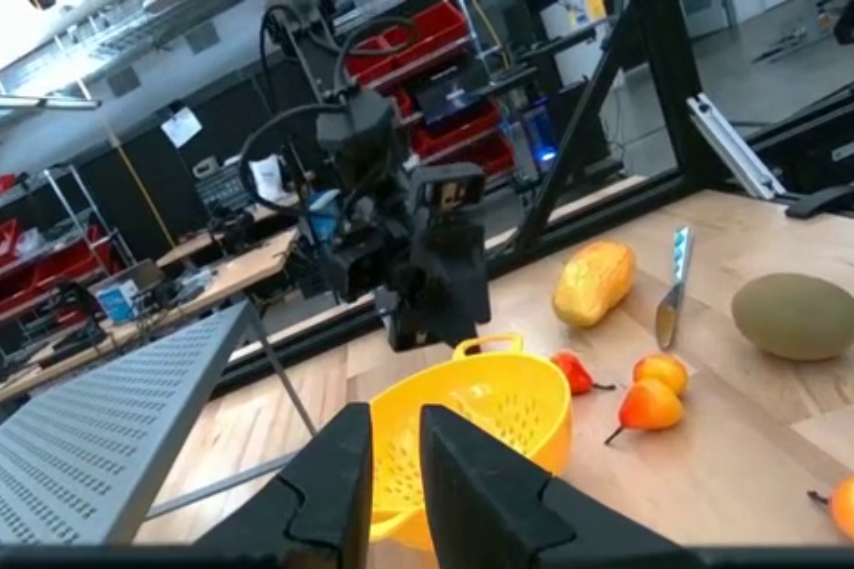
Q1. An instruction says 'move ___ from the yellow colander to reach the olive-green oval fruit at x=798, y=317' in the camera's view. Which word would make it wrong, left or right?
A1. left

Q2. Sliding the camera sideways to centre the olive-green oval fruit at x=798, y=317, which way should it move, right or left?
A2. right

Q3. Is the statement 'the yellow colander is to the left of the gripper, as the camera sees it' false or true?
A3. false

